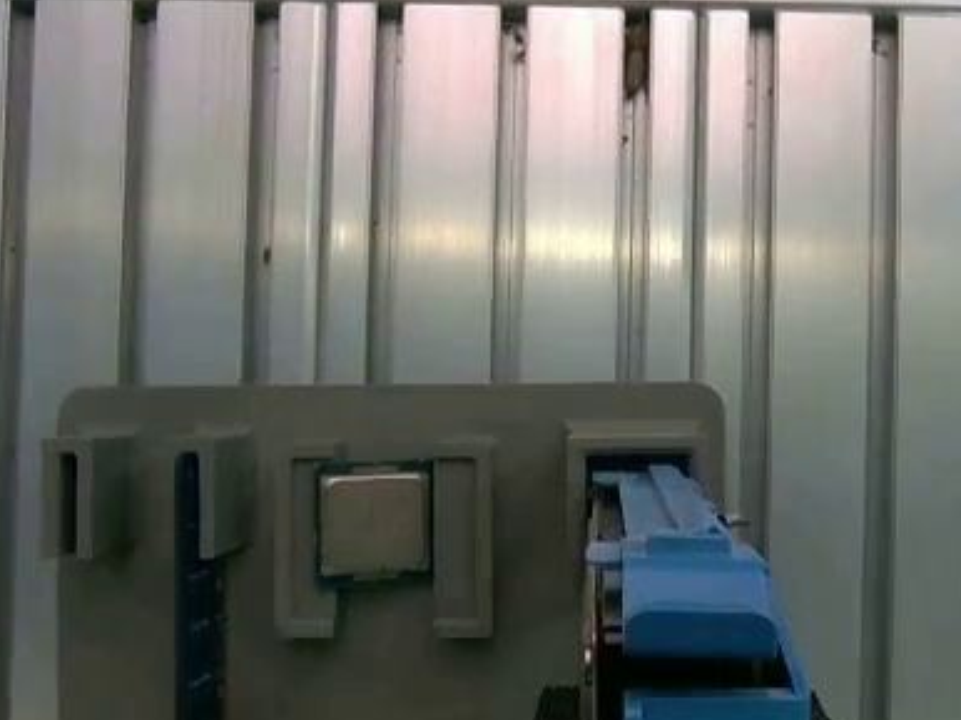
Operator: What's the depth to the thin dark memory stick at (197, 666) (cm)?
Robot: 29 cm
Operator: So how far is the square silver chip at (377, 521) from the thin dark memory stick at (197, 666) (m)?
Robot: 0.07 m
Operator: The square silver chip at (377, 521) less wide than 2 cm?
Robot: no
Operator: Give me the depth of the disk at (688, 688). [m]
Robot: 0.12 m
